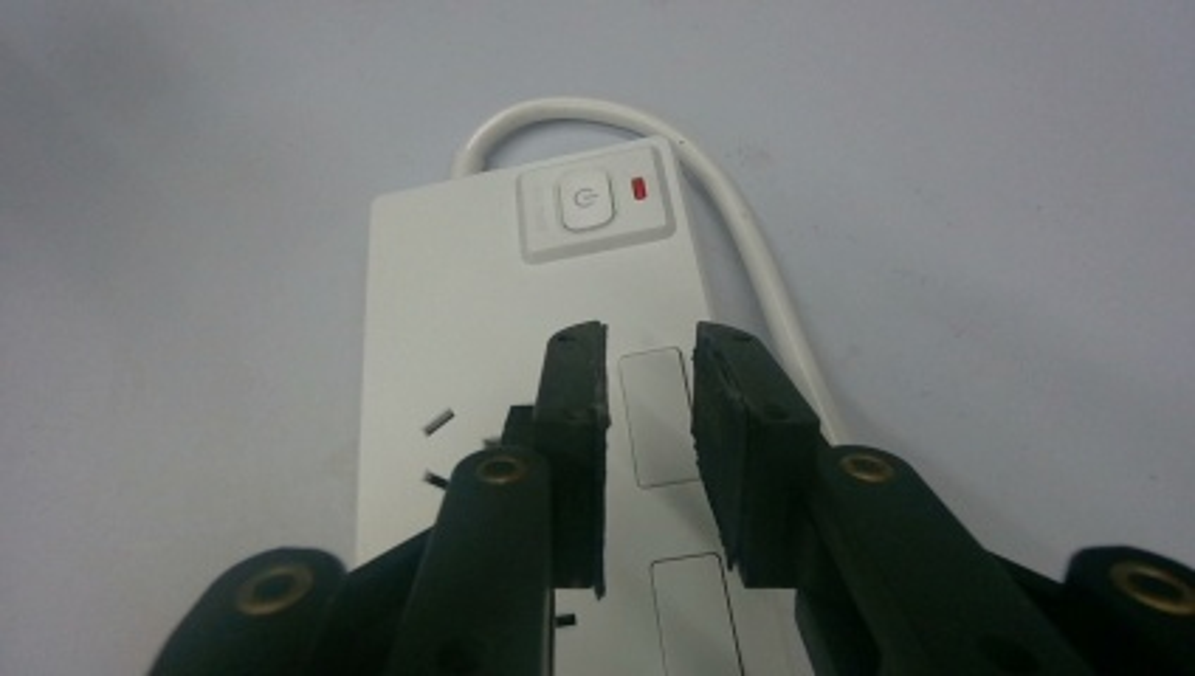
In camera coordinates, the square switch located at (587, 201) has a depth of 15 centimeters.
